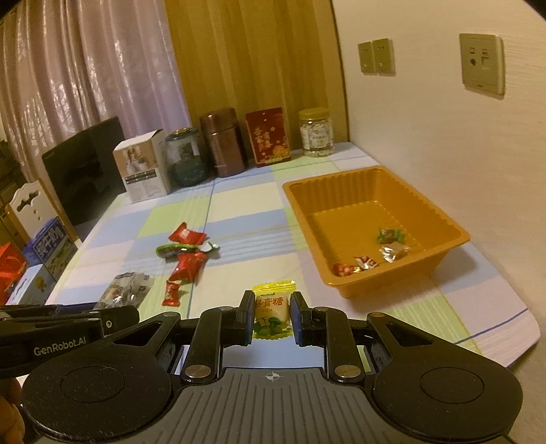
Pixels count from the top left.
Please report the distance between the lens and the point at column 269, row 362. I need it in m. 0.26 m.
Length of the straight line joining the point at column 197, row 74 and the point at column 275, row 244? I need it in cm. 59 cm.
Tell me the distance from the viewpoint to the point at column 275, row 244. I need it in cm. 44 cm.
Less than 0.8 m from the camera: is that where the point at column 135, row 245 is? Yes.
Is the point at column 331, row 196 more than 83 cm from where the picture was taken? No.
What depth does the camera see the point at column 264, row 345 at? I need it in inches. 11 in.
